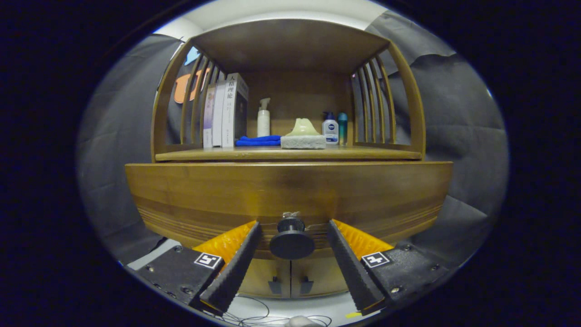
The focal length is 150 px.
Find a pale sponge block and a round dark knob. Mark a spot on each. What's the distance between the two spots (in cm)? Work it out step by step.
Pale sponge block: at (301, 141), depth: about 20.3 cm
Round dark knob: at (291, 242), depth: about 11.1 cm
Difference in the image plane: about 11.6 cm
Depth difference = 20.3 - 11.1 = 9.2 cm
Distance = sqrt(difference in the image plane^2 + depth difference^2) = sqrt(11.6^2 + 9.2^2) = 14.8 cm
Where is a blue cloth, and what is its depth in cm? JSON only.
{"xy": [271, 140], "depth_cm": 40.0}
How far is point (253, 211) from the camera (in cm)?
14.8
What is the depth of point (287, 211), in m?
0.15
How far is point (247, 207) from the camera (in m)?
0.15
